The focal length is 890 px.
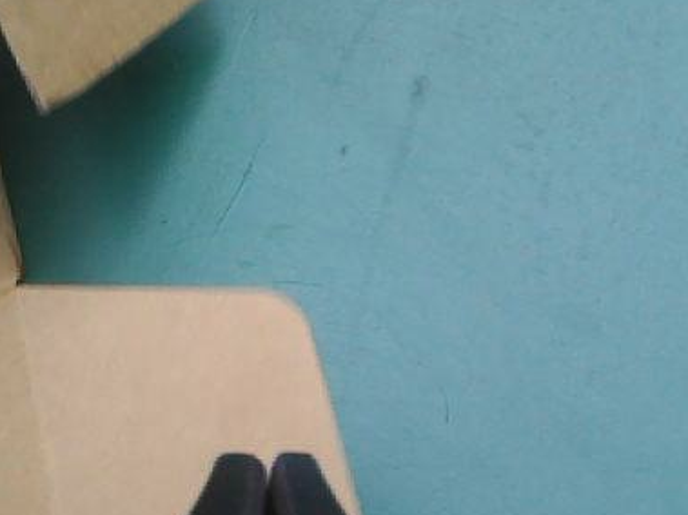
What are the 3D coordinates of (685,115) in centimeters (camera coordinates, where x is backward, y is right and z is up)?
(-34.0, 12.1, 5.1)

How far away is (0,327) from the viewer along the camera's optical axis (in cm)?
30.7

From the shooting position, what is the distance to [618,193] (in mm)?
331

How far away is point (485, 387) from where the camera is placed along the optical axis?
0.309m

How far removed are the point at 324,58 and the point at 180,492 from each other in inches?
6.63

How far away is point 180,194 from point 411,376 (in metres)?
0.106

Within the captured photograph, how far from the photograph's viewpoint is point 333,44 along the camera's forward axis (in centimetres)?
34.6

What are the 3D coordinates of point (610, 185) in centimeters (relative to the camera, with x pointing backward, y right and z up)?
(-33.1, 9.4, 2.5)

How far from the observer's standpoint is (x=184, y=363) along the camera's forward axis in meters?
0.305

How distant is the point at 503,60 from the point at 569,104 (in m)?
0.029

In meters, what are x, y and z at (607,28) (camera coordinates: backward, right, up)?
(-0.350, 0.097, 0.085)

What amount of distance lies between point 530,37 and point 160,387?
18.9cm

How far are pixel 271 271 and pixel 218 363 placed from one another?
38 mm

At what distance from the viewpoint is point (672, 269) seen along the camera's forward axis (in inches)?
12.70

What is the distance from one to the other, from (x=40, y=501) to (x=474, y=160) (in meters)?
0.193

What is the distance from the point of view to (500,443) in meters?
0.303

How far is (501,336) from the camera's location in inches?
12.37

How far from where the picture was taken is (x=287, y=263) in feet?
1.049
